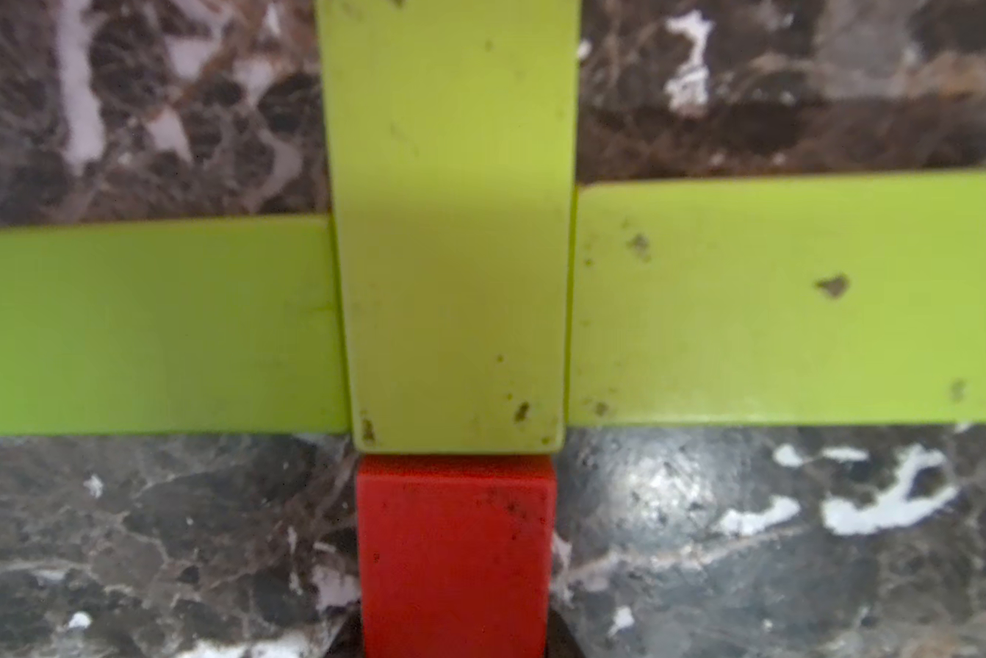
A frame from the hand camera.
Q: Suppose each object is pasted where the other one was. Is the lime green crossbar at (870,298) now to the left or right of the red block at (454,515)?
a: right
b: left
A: b: left
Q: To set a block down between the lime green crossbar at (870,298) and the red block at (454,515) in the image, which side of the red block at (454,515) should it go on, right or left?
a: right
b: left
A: a: right
